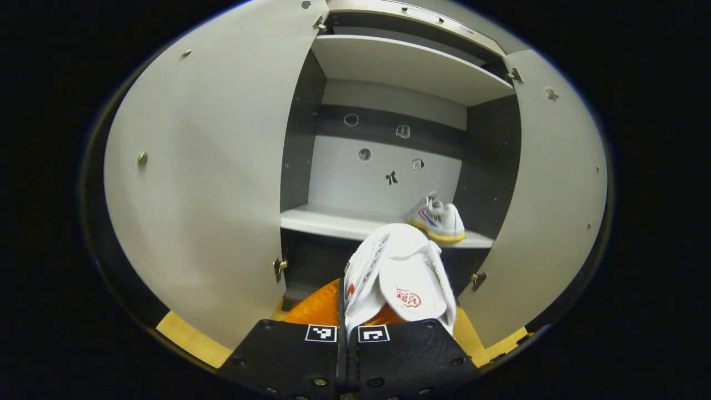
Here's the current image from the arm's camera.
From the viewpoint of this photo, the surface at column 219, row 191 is 0.144m away.
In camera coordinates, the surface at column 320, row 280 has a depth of 0.399m.
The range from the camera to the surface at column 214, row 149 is 0.123m.
